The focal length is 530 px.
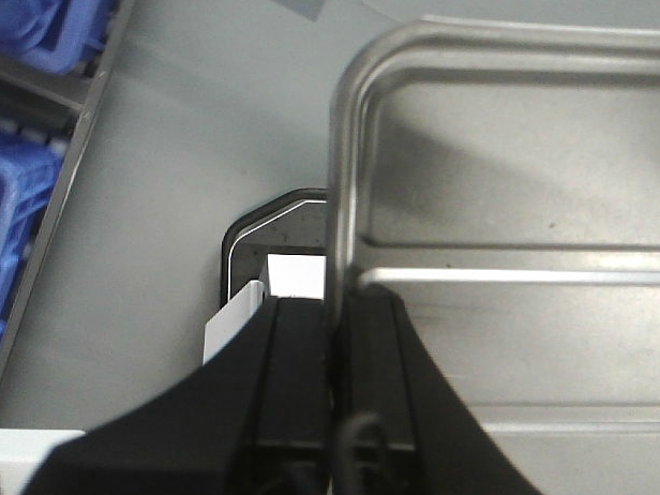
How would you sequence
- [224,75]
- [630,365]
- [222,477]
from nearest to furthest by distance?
[222,477], [630,365], [224,75]

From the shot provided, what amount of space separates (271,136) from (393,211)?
86.3cm

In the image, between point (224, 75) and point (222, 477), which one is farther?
point (224, 75)

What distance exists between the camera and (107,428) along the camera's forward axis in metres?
0.068

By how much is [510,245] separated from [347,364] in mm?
73

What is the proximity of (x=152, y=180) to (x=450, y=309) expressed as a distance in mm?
891

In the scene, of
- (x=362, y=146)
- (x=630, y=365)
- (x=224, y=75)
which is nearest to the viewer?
(x=362, y=146)

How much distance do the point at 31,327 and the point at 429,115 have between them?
3.792 feet

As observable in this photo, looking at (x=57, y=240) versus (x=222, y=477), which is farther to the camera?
(x=57, y=240)

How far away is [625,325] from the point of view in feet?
0.526

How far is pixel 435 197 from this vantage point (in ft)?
0.456

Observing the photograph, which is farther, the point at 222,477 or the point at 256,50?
the point at 256,50

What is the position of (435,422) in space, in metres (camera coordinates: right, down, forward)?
(0.016, 0.026, 0.080)

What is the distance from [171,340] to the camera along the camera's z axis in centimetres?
104.3

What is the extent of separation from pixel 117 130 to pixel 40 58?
40.9 cm

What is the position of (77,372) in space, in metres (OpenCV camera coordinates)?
(-0.471, 0.232, 0.998)

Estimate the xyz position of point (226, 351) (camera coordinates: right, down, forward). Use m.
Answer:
(-0.018, 0.018, 0.091)

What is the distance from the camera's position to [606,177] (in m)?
0.142

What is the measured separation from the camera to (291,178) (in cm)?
106.7

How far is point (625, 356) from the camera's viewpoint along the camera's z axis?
165mm

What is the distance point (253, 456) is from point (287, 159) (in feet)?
3.098

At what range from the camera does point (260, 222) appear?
2.797 ft

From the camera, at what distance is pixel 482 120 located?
132mm
